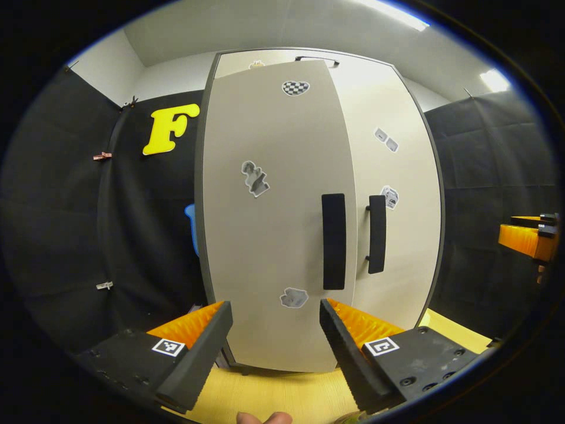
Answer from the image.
How far is the surface at (x=272, y=137) from where the picture was taken? No need to be exact.

0.26 metres

Which sits further from the lens, the surface at (x=183, y=261) or the surface at (x=243, y=192)?

The surface at (x=183, y=261)

Range to the surface at (x=289, y=328)? No need to be exact.

0.26 metres

How long would a straight line from the surface at (x=289, y=328) to the surface at (x=272, y=137) be? No need to be exact.

0.34 metres

Looking at this photo, what's the depth of the surface at (x=144, y=186)? No need to be exact.

0.71 metres

Could you work out the distance between the surface at (x=183, y=261) and the surface at (x=144, y=186)? No need to be exact.

0.44 metres

Which one is less deep in the scene, the surface at (x=254, y=356) or the surface at (x=329, y=142)?

The surface at (x=329, y=142)

